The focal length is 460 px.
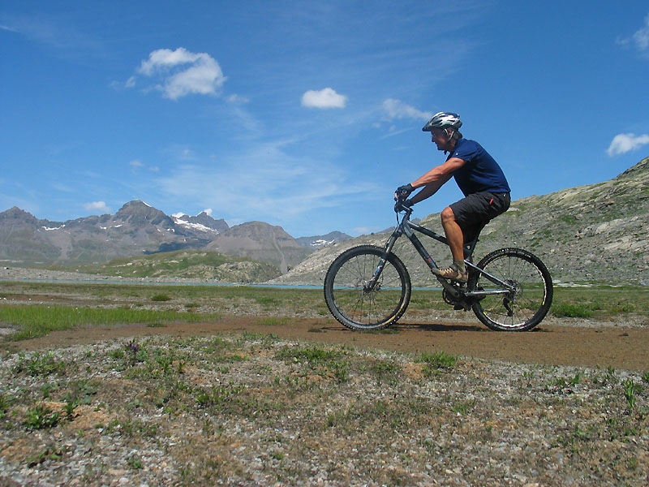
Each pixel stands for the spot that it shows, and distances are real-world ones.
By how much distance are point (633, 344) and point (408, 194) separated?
5164 millimetres

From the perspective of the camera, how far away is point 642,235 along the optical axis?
68.4 meters

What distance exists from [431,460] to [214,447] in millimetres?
1812

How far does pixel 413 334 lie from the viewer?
999 centimetres

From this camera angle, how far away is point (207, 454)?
3.67 meters

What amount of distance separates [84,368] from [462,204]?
7.53 meters

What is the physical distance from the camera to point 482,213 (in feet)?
31.8

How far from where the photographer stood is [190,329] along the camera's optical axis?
1260 centimetres

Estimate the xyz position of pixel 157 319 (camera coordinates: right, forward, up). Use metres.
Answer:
(-5.71, 15.60, -2.60)

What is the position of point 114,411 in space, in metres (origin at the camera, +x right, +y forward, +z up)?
(-2.00, 4.34, -1.60)

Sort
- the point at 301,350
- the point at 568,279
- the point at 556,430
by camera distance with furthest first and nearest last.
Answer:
the point at 568,279 > the point at 301,350 > the point at 556,430

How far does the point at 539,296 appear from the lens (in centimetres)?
1059

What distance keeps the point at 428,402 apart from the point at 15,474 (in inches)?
149

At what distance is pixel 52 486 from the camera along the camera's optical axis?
3039mm

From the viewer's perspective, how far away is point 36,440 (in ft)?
11.8

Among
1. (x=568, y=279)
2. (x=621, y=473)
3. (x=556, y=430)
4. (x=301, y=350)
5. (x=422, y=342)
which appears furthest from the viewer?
(x=568, y=279)

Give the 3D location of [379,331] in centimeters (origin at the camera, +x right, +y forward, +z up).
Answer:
(126, 1044, -202)

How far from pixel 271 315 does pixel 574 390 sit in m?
16.6

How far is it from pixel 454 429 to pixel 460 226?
616 cm

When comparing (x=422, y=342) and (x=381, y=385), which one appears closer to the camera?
(x=381, y=385)

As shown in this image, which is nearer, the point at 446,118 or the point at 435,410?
the point at 435,410

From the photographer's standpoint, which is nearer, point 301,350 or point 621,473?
point 621,473

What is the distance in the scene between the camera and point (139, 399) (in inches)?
184
